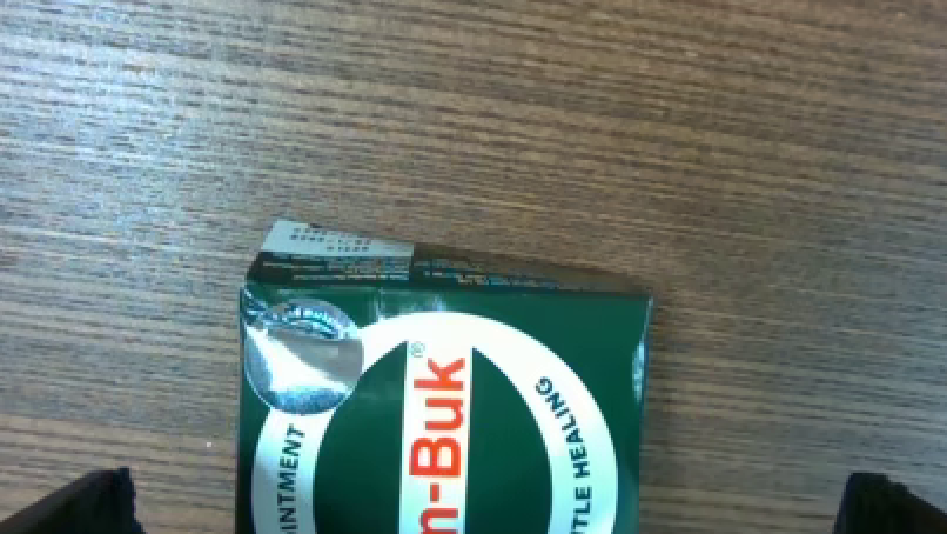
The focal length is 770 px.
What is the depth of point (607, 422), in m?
0.117
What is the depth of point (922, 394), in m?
0.147
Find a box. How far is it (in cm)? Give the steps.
Location: (445, 394)
Edge pixels: (237, 441), (637, 449)
Span in the image = √((637 - 237)² + (449 - 441)²) = 400 px
Actual span ≈ 6.1 cm
Distance from the camera = focal length × actual span / span in the image = 770 × 6.1 / 400 = 11.7 cm
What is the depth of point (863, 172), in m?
0.143
